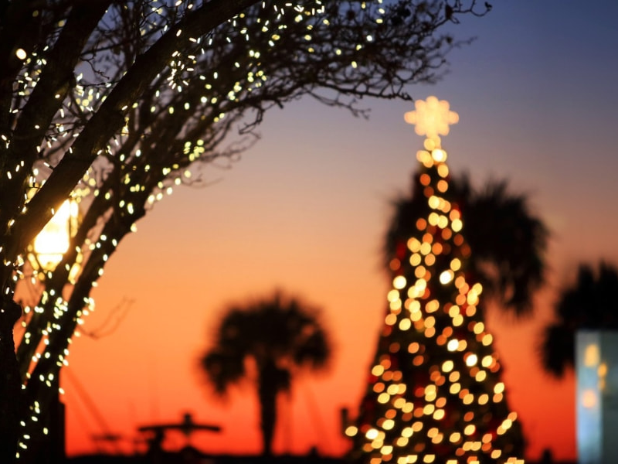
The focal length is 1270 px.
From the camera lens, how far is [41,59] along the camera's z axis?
8.54 m

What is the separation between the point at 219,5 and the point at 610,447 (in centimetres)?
1442

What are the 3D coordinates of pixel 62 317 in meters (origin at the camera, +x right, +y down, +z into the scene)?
(-2.05, 0.71, 10.58)

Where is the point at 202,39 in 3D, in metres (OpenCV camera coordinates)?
(-0.77, -1.40, 9.18)

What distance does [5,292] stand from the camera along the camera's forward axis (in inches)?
293

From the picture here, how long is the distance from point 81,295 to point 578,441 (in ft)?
39.5

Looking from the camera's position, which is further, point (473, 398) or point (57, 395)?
point (473, 398)

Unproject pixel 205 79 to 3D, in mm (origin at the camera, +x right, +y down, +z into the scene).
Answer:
(-922, -1355, 11260)

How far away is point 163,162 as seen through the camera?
11433mm

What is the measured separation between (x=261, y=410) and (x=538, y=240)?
718 cm

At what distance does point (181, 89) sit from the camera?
11.6m

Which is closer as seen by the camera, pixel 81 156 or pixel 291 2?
pixel 81 156

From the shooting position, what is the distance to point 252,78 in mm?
11861

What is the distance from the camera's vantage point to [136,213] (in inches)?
430

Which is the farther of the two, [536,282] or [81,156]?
[536,282]

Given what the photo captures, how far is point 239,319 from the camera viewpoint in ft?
95.3

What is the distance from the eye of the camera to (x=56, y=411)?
11779 millimetres

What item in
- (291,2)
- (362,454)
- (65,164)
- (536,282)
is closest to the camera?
(65,164)

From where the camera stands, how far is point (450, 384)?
15.6 m

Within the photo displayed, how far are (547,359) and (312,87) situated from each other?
17.4 meters

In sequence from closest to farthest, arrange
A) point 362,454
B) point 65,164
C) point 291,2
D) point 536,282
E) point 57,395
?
1. point 65,164
2. point 291,2
3. point 57,395
4. point 362,454
5. point 536,282

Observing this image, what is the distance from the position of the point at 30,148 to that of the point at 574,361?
21.9 meters

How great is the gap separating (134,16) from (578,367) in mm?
12898
